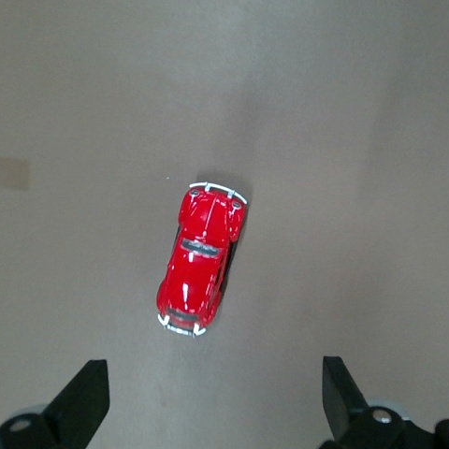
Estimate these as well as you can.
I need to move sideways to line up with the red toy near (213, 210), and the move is 0.9 cm left.
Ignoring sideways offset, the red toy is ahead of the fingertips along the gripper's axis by 9.7 cm.
